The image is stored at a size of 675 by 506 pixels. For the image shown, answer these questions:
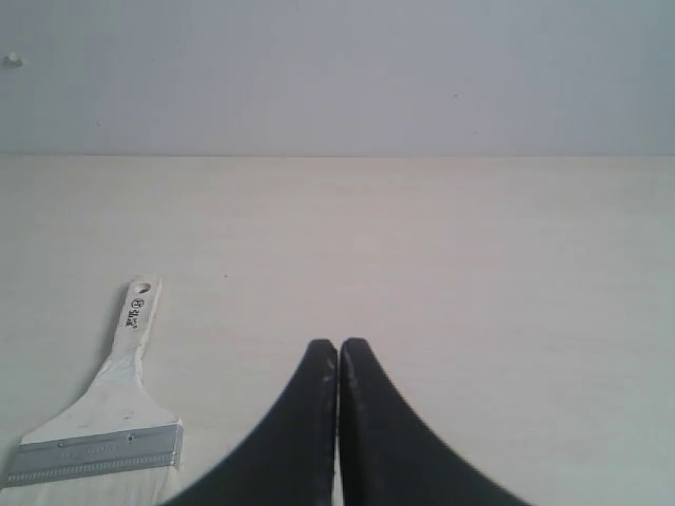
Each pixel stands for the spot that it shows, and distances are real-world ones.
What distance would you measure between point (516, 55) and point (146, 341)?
0.490 meters

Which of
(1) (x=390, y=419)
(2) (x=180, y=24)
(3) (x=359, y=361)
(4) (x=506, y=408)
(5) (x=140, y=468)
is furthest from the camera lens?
(2) (x=180, y=24)

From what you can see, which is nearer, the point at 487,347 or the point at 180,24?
the point at 487,347

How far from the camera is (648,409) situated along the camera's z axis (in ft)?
1.107

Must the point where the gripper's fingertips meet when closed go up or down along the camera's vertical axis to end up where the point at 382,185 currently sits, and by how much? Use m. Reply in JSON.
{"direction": "up", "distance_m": 0.089}

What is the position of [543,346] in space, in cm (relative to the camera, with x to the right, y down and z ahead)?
(15.4, 8.4, 38.7)

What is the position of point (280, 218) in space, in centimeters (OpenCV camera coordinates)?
(-5.9, -1.5, 54.9)

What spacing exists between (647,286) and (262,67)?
46.3 cm

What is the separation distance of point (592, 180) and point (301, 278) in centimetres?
37.9

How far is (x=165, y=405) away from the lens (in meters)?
0.345

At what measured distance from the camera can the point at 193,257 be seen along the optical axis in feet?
1.606

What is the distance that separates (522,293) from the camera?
438 millimetres

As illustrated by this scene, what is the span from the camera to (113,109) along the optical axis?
2.186ft

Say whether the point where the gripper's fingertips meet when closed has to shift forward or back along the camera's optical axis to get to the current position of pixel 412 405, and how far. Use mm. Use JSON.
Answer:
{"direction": "forward", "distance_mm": 222}

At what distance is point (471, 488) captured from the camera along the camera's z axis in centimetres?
6.4

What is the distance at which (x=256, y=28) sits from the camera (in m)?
0.598

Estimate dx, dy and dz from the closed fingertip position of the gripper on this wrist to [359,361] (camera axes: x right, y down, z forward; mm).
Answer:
(5, -6, -16)

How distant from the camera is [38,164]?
670mm

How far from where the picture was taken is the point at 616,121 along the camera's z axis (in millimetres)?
631

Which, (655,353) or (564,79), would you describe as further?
(564,79)

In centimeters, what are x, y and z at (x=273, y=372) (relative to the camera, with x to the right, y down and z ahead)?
(-4.4, 9.8, 36.7)

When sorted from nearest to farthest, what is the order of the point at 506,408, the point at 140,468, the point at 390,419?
the point at 390,419
the point at 140,468
the point at 506,408

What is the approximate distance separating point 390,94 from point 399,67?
0.032 metres

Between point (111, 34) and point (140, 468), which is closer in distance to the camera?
point (140, 468)

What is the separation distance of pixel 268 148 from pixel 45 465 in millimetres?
455

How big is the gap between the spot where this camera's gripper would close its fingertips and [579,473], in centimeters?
25.2

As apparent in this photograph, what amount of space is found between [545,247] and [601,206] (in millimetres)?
116
